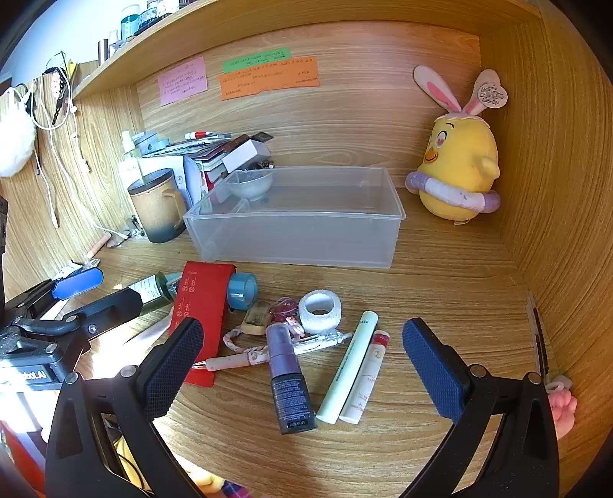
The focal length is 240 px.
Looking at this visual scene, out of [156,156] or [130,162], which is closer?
[130,162]

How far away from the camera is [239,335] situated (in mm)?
219

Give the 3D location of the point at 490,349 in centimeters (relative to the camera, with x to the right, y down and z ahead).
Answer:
(18.3, 9.2, 16.2)

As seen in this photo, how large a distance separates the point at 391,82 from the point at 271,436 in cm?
51.9

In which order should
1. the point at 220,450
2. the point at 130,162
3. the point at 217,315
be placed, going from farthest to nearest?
the point at 130,162
the point at 217,315
the point at 220,450

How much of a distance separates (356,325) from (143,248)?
1.285ft

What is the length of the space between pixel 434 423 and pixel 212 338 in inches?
8.08

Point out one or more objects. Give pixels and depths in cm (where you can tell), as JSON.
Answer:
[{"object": "purple spray bottle", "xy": [287, 379], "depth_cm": 14.9}, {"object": "lidded brown mug", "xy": [157, 207], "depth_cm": 33.4}, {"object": "red pouch", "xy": [201, 303], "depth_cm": 21.3}, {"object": "clear plastic bin", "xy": [299, 241]}, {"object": "yellow chick plush", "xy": [458, 169], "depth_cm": 25.8}, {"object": "white tape roll", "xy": [320, 309], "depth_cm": 22.3}]

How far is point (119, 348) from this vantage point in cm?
20.3

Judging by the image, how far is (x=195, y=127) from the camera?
458mm

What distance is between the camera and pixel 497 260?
25.1 cm

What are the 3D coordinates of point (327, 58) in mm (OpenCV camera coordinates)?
(47, -357, 321)

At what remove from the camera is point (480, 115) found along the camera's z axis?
27.3 cm

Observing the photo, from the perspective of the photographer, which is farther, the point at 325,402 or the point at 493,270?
the point at 493,270

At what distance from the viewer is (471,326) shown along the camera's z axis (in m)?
0.19

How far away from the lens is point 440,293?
0.752 feet

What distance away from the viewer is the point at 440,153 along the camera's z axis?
0.28 m

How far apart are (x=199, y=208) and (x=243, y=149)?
0.17 m
